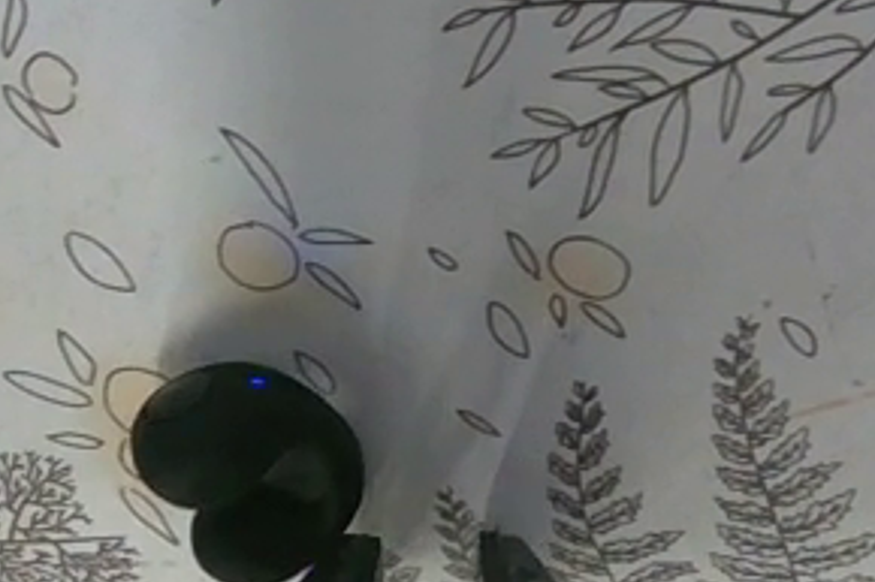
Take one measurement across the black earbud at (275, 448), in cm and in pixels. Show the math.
Actual span ≈ 2.0 cm
Opposite edges: (187, 510), (333, 409)
Span in pixels = √((333 - 187)² + (510 - 409)²) = 178 px
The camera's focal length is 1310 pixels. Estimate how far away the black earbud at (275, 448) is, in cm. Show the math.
Distance = focal length · actual span / span in pixels = 1310 · 2.0 / 178 = 14.7 cm
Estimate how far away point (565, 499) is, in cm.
14.6
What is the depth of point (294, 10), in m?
0.12
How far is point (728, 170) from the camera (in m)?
0.12
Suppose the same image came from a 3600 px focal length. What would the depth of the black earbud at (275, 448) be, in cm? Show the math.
Distance = focal length · actual span / span in pixels = 3600 · 2.0 / 178 = 40.4 cm
